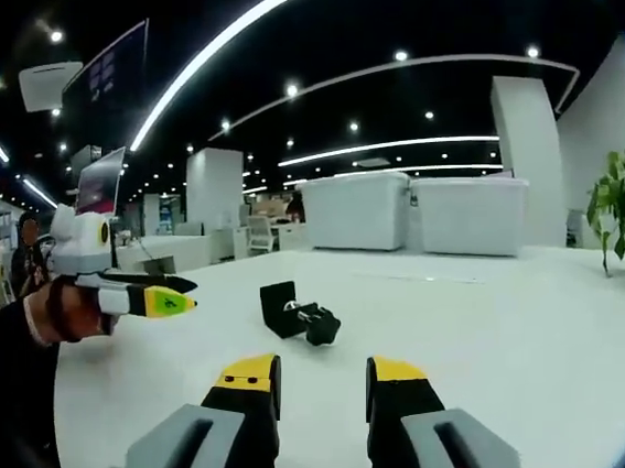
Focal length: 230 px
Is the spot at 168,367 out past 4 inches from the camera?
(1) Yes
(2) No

1

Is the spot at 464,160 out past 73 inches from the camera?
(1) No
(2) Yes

2

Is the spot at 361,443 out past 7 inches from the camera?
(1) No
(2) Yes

1

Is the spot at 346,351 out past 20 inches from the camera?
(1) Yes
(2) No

2

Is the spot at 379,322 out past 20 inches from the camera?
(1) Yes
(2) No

2

